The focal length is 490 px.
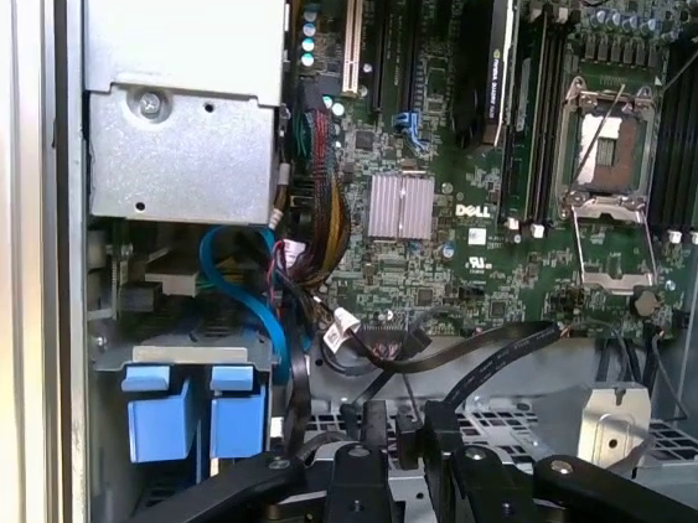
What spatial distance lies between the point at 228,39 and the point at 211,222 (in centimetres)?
6.4

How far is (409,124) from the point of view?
319 mm

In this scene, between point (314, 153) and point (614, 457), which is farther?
point (614, 457)

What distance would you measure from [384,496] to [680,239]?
365 mm

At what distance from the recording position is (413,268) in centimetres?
34.7

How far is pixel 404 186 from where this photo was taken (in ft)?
1.078

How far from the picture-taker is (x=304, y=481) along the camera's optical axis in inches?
4.30

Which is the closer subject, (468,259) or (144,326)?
(144,326)

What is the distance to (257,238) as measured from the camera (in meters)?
0.258

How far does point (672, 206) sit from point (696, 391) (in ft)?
0.480

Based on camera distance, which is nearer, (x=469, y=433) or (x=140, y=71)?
(x=140, y=71)

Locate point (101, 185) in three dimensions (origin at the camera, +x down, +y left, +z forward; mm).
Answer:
(-27, 86, 173)

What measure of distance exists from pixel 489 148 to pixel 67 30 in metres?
0.204

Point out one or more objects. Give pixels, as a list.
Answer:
- black flat cable [512,350]

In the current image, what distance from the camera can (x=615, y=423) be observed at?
296 millimetres

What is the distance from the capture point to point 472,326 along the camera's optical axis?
0.356m

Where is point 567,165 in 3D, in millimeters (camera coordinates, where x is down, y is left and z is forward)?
(-70, -159, 352)

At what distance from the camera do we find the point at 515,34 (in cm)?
26.1
